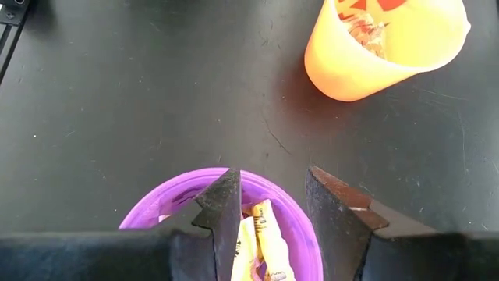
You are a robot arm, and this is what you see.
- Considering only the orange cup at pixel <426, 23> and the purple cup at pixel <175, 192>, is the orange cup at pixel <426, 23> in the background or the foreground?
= the background
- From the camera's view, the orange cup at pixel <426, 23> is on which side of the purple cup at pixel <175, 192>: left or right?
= right
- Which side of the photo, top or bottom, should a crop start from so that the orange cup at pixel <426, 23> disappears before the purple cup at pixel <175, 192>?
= top
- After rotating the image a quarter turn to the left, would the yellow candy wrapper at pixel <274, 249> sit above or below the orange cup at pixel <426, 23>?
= below
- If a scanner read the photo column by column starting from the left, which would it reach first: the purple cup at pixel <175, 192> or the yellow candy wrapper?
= the purple cup
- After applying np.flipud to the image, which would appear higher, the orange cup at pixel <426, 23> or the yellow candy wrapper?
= the yellow candy wrapper
